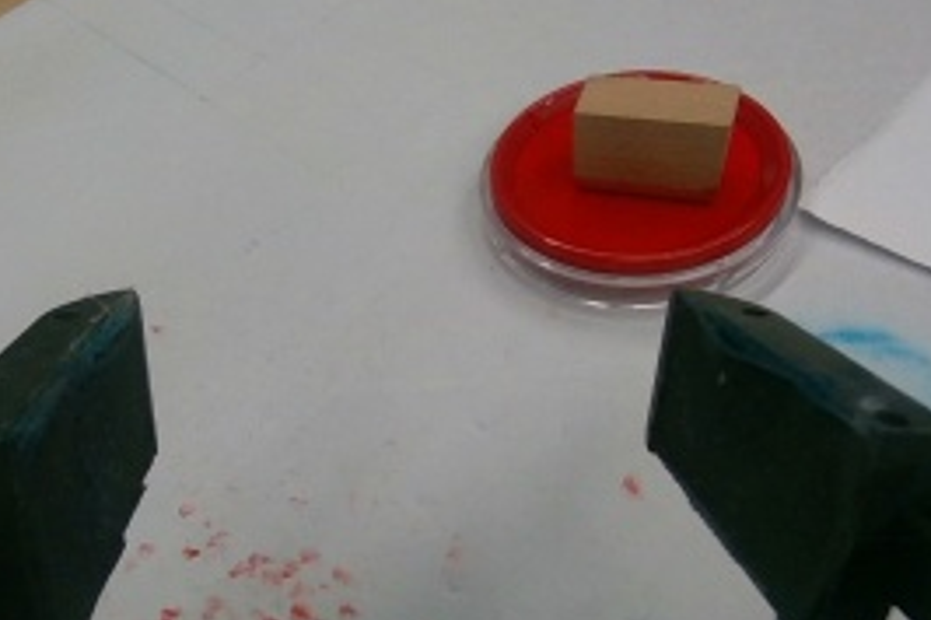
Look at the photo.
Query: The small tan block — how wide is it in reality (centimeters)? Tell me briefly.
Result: Close to 3.4 centimeters.
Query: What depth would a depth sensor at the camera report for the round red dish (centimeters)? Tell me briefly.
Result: 18.7 centimeters, roughly.
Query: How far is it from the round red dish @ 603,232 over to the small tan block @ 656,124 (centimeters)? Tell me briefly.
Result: About 2.7 centimeters apart.
